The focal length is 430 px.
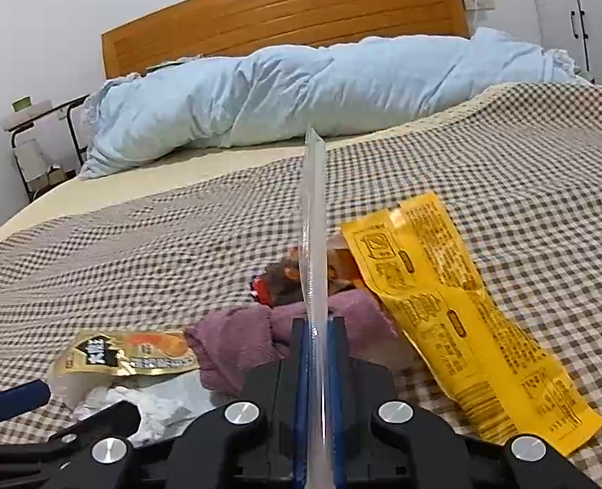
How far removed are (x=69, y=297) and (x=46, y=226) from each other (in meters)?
0.508

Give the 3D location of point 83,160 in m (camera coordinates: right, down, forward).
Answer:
(-1.014, -0.377, 1.776)

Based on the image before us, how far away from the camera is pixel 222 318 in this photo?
10.03 inches

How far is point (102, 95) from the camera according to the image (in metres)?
1.373

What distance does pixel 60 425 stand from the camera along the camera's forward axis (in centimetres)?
27.2

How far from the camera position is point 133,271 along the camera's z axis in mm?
530

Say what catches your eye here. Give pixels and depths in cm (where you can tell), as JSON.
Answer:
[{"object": "yellow wrapper", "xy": [461, 316], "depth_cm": 23.8}, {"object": "clear plastic strip", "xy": [315, 233]}]

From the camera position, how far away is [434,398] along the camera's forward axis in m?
0.243

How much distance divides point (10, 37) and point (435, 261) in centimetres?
251.9

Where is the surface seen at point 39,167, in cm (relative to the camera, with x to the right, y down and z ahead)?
(-130.1, -36.0, 181.3)

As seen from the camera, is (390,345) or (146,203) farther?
(146,203)

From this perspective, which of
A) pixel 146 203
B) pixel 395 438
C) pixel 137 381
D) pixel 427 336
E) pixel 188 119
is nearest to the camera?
pixel 395 438

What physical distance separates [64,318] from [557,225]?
0.553m

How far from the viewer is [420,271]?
0.285 meters

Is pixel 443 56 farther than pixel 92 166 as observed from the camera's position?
No

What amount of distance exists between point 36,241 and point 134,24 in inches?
60.08

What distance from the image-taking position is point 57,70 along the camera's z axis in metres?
1.963

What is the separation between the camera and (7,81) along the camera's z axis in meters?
1.757
